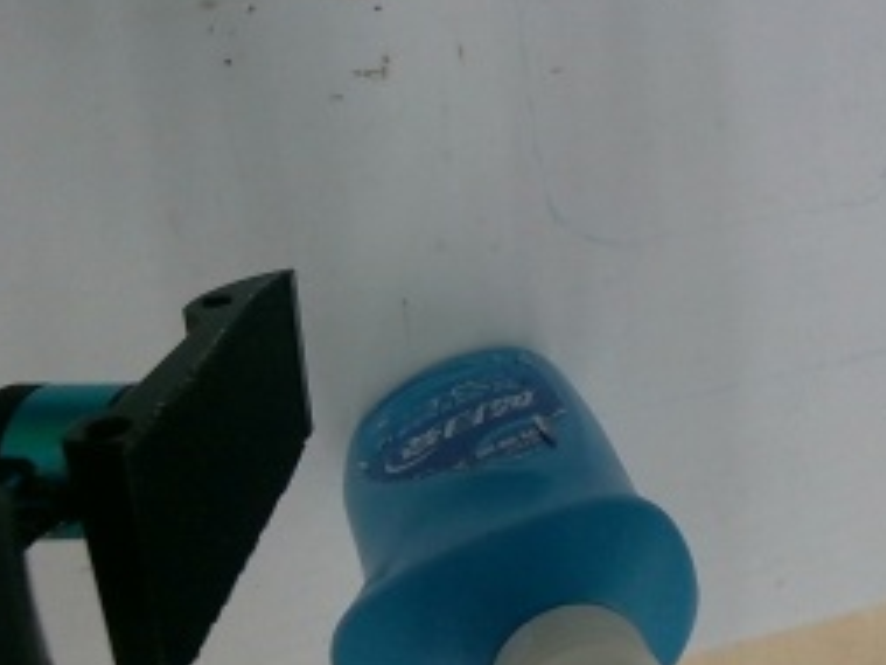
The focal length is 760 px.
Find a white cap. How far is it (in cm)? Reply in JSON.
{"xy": [576, 645], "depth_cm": 13.3}
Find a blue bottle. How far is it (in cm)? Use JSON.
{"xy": [530, 586], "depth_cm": 15.0}
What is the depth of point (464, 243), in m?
0.313
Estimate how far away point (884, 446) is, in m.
0.362
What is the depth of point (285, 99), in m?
0.293
